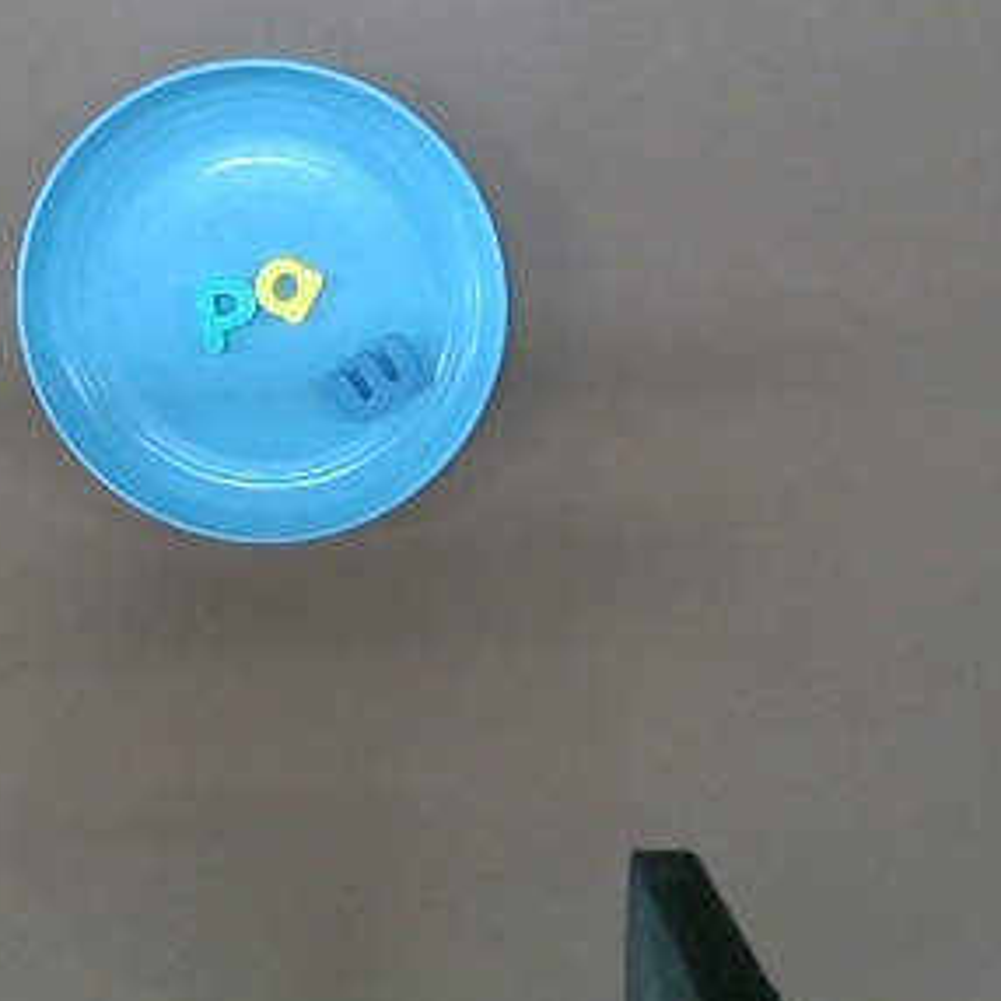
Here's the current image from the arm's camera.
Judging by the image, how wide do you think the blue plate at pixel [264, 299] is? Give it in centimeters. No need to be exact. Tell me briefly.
The width across the blue plate at pixel [264, 299] works out to 20 cm.

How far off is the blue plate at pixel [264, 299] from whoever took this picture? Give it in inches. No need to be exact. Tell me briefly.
The distance from the camera to the blue plate at pixel [264, 299] is 22 in.

